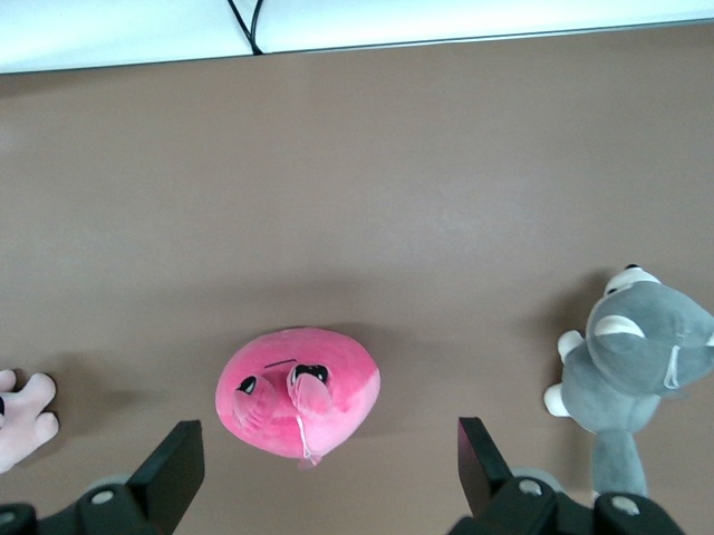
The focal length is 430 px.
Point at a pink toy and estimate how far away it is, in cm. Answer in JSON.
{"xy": [298, 389], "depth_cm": 39.8}
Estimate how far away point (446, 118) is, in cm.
55.4
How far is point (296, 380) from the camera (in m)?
0.40
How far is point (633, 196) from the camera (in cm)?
54.3
